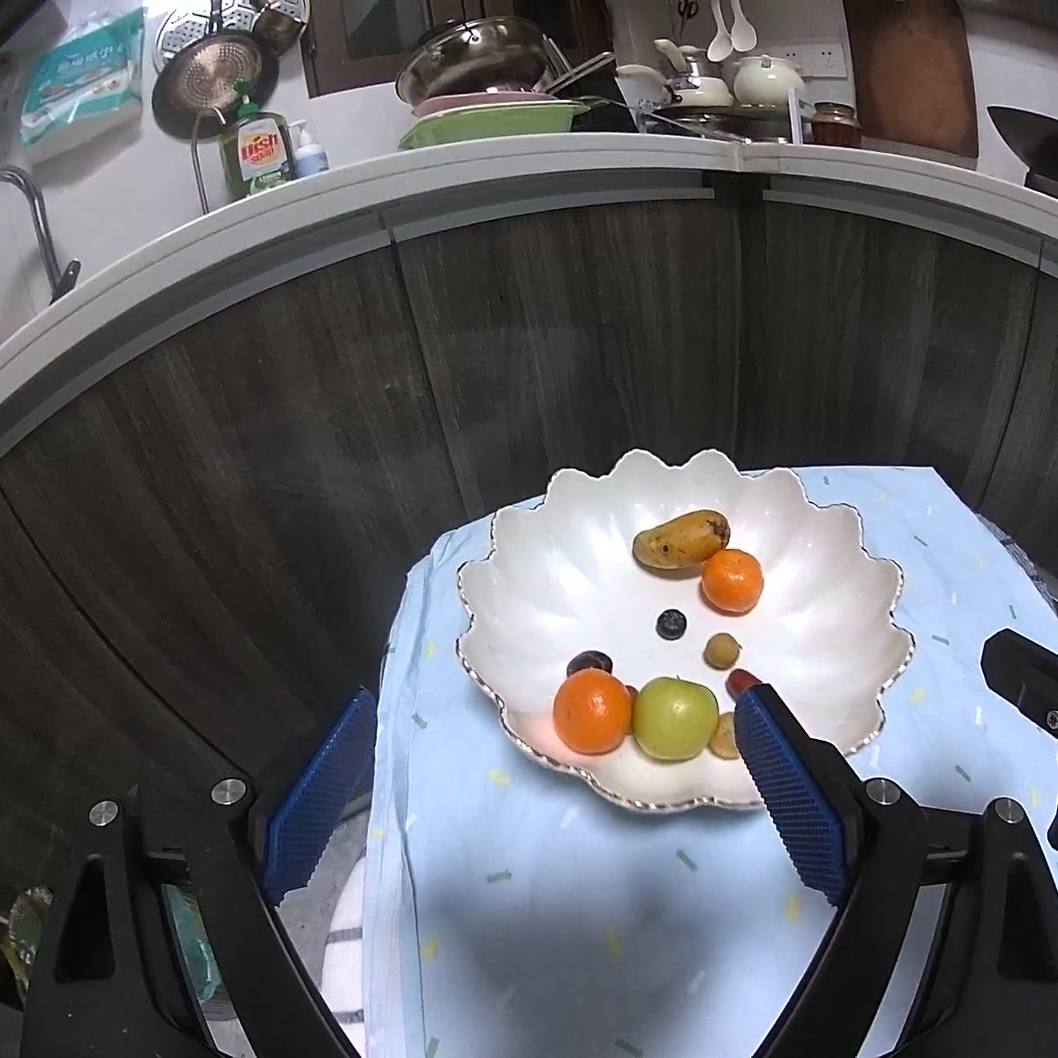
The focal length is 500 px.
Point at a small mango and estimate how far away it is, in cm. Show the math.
Position in the image: (681, 539)
Endpoints: (637, 561), (729, 523)
Size in pixels = sqrt((729 - 637)^2 + (561 - 523)^2) = 100 px
Physical size: about 7.3 cm
Depth = focal length * physical size / size in pixels = 500 * 7.3 / 100 = 36.5 cm
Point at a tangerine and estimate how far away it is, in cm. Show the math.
Position in the image: (732, 580)
Endpoints: (727, 615), (736, 549)
Size in pixels = sqrt((736 - 727)^2 + (615 - 549)^2) = 67 px
Physical size: about 4.5 cm
Depth = focal length * physical size / size in pixels = 500 * 4.5 / 67 = 33.6 cm
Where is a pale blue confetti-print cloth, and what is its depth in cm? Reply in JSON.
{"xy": [561, 896], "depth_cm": 21.9}
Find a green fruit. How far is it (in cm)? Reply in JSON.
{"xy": [675, 719], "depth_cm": 24.5}
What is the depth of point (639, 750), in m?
0.268
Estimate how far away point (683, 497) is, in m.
0.389
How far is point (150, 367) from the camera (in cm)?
26.2
